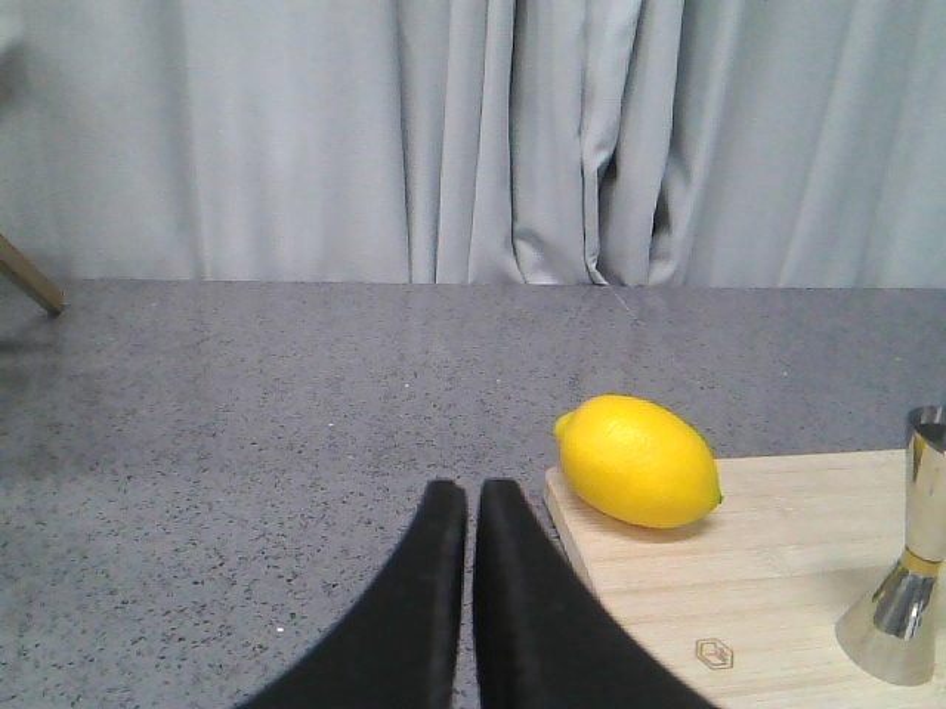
Edge to edge, how wide is the lemon? Report lengths in mm.
=> 81 millimeters.
How far is the jigger at (912,593) to the lemon at (639,460)? Report lengths in mm.
=> 126 millimeters.
Camera-to-jigger range? Report lengths in mm.
=> 314 millimeters.
